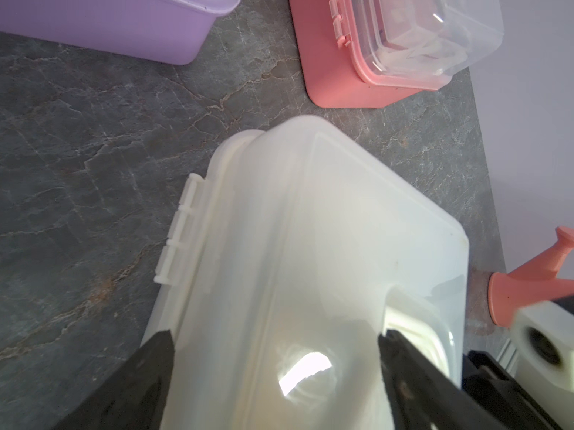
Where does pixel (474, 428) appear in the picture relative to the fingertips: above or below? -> Below
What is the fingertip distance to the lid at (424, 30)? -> About 8.7 inches
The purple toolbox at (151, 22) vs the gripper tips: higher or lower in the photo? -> Higher
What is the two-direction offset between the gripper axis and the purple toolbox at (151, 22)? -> 2.7 inches to the left; 4.4 inches up
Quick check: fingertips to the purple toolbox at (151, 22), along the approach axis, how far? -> About 4.3 inches
